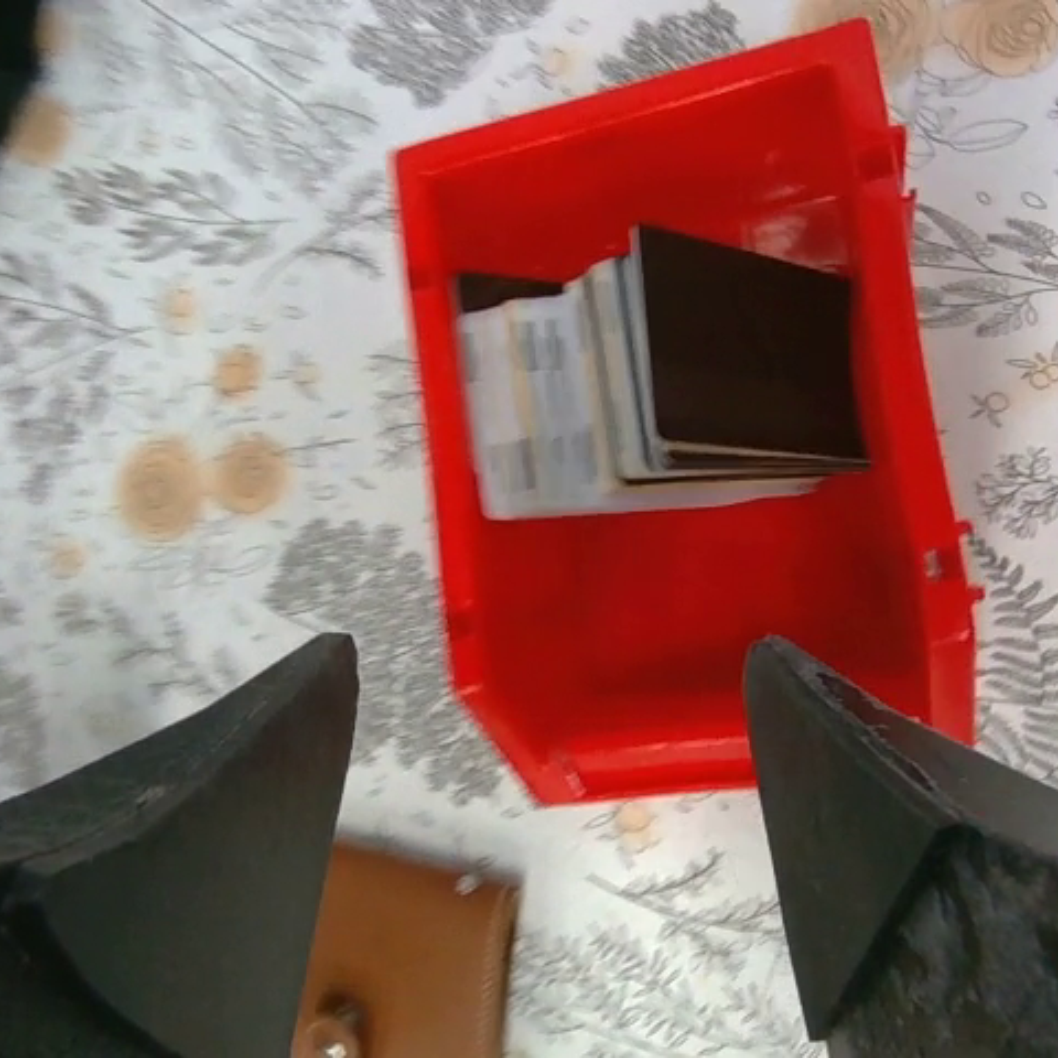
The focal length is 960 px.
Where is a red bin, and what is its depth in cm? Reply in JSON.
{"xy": [605, 607], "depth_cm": 30.4}
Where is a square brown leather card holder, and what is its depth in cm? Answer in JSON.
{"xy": [411, 948], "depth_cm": 30.6}
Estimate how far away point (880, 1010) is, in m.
0.089
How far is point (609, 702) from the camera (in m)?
0.294
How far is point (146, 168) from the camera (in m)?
0.367
